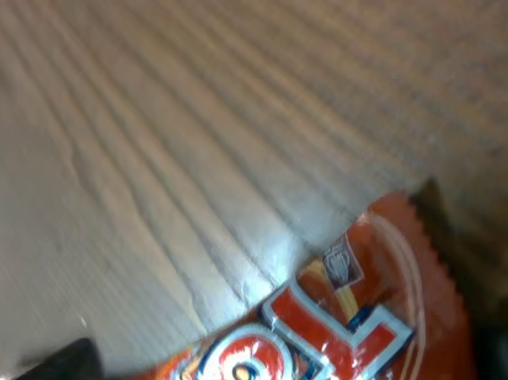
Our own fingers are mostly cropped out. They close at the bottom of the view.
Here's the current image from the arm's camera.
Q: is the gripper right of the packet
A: No.
